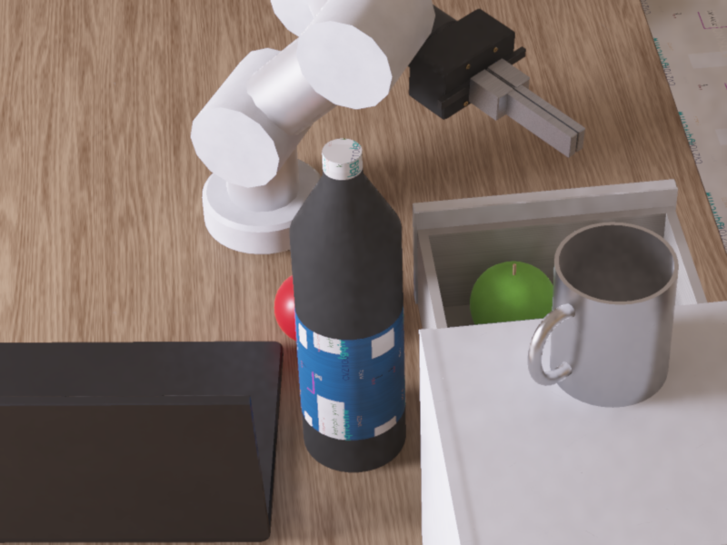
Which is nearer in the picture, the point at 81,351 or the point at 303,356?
the point at 303,356

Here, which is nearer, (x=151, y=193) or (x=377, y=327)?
(x=377, y=327)

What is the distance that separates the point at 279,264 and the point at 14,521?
399mm

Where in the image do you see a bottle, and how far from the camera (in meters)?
(349, 317), 1.590 meters

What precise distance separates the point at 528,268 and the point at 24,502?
439 millimetres

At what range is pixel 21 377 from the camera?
5.870ft

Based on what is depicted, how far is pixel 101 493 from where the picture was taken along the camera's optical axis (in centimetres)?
159.3

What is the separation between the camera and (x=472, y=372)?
1460mm

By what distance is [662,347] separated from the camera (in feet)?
4.636

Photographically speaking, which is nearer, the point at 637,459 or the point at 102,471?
the point at 637,459

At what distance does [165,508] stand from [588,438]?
37.8 centimetres

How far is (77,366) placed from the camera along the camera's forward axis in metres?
1.797

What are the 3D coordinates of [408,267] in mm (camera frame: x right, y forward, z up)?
(42, 1900, 5)

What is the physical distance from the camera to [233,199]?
75.57 inches

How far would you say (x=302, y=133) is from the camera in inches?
73.83

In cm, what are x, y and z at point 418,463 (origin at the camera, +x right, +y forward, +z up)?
(4.6, 171.6, -16.1)

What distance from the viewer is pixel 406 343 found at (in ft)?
5.984

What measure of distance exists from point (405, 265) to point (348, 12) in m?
0.291
